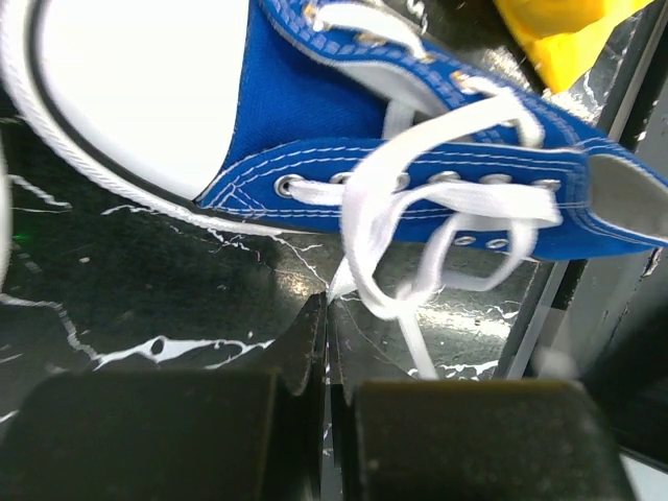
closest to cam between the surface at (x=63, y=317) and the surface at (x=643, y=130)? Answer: surface at (x=63, y=317)
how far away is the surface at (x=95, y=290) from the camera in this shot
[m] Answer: 0.147
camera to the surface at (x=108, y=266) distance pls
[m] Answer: 0.147
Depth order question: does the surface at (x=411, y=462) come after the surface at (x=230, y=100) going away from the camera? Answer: no
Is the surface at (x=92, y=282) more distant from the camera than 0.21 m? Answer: no
